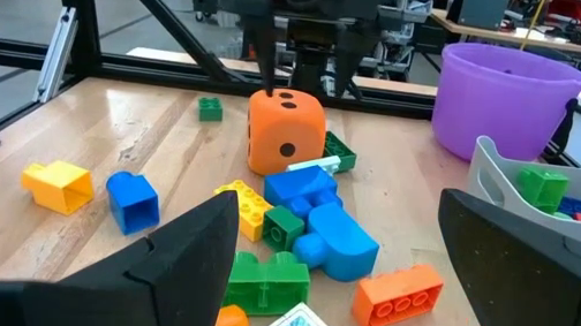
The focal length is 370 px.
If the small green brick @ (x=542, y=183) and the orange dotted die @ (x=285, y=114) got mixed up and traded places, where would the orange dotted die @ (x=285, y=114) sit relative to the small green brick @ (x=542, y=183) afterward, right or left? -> right
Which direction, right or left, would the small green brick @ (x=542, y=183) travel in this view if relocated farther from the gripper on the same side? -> right
